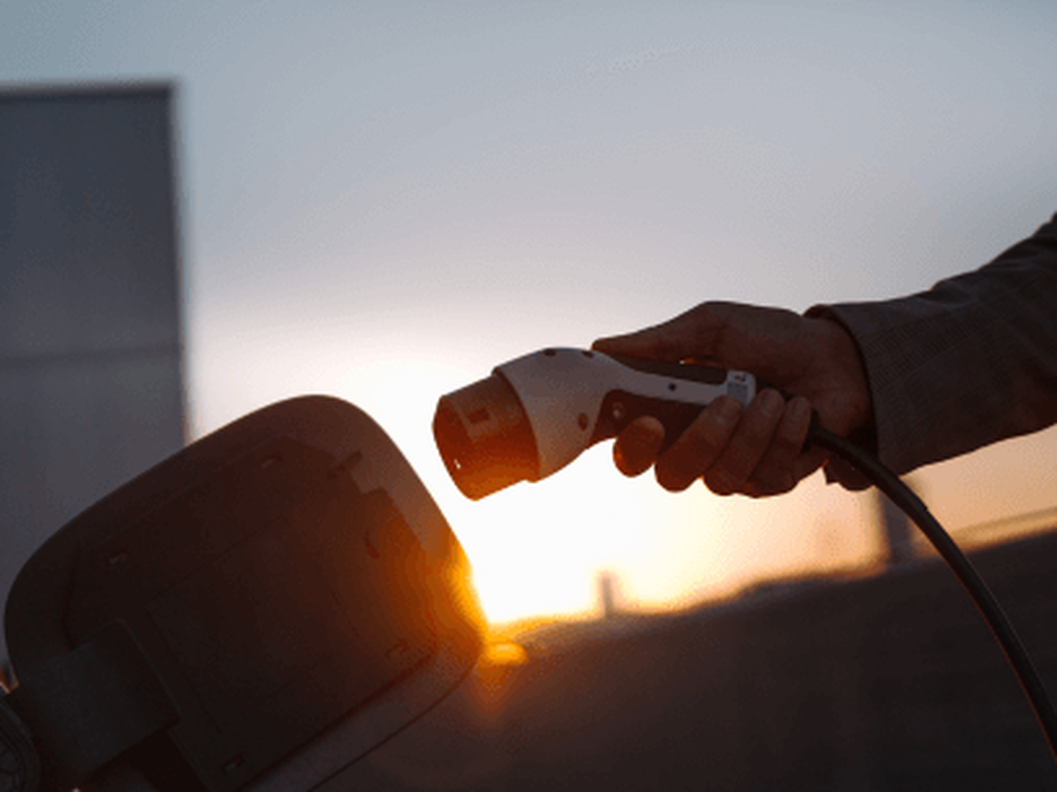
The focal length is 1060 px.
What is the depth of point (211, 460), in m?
0.536
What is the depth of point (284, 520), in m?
0.548
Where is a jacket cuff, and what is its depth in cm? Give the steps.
Pixel: (876, 390)
Edges: (858, 305), (871, 484)
Size in the image = √((871 - 858)² + (484 - 305)²) = 179 px
Physical size ≈ 13.3 cm
Distance = focal length × physical size / size in the image = 1060 × 13.3 / 179 = 78.8 cm
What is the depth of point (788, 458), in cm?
79.2
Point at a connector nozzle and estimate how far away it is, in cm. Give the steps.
Pixel: (486, 437)
Edges: (468, 388), (502, 486)
Size in the image = √((502 - 468)² + (486 - 388)²) = 104 px
Physical size ≈ 6.4 cm
Distance = focal length × physical size / size in the image = 1060 × 6.4 / 104 = 65.2 cm
